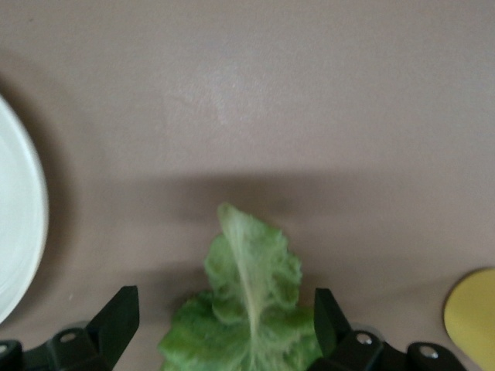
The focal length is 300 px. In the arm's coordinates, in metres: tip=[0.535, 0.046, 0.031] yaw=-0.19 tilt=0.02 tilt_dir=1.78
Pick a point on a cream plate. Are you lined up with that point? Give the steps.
Cream plate: pixel (23, 185)
Spot straight below the gripper: (232, 276)
Gap right in the image ≈ -0.125 m
Gap up in the image ≈ 0.059 m
Image right, in the arm's axes = (cos(yaw), sin(yaw)) = (cos(-0.19), sin(-0.19)) = (0.982, -0.189)
Image up, in the arm's axes = (-sin(yaw), cos(yaw)) = (0.189, 0.982)
Move = gap right × image right + gap up × image up = -0.125 × (0.982, -0.189) + 0.059 × (0.189, 0.982) = (-0.112, 0.082) m
Goal = tip + move = (0.535, 0.046) + (-0.112, 0.082) = (0.423, 0.128) m
Distance to move = √((-0.112)² + 0.082²) = 0.139 m
Lined up (within 0.02 m)? 0.139 ≥ 0.02, so no
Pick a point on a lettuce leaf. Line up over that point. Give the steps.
Lettuce leaf: pixel (246, 325)
Spot straight below the gripper: (232, 276)
Gap right in the image ≈ 0.008 m
Gap up in the image ≈ -0.032 m
Image right, in the arm's axes = (cos(yaw), sin(yaw)) = (cos(-0.19), sin(-0.19)) = (0.982, -0.189)
Image up, in the arm's axes = (-sin(yaw), cos(yaw)) = (0.189, 0.982)
Move = gap right × image right + gap up × image up = 0.008 × (0.982, -0.189) + (-0.032) × (0.189, 0.982) = (0.002, -0.033) m
Goal = tip + move = (0.535, 0.046) + (0.002, -0.033) = (0.537, 0.013) m
Distance to move = √(0.002² + (-0.033)²) = 0.033 m
Lined up to begin with (within 0.02 m)? 0.033 ≥ 0.02, so no
